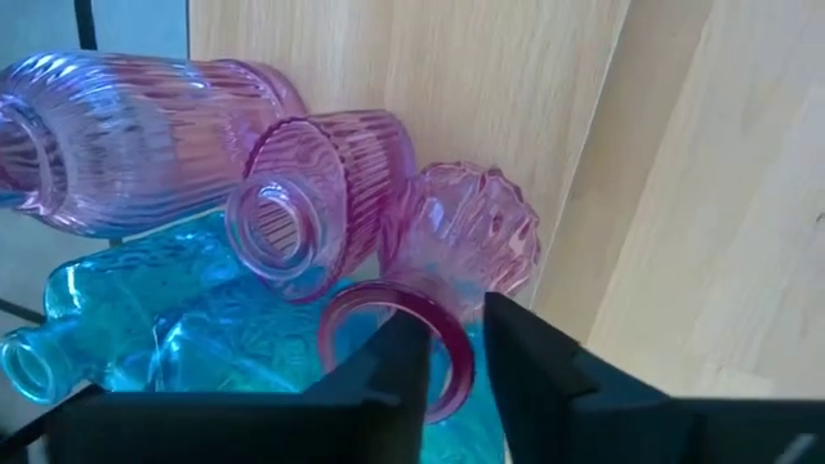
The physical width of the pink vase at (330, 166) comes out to 48 mm.
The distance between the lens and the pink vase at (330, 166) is 132 mm.
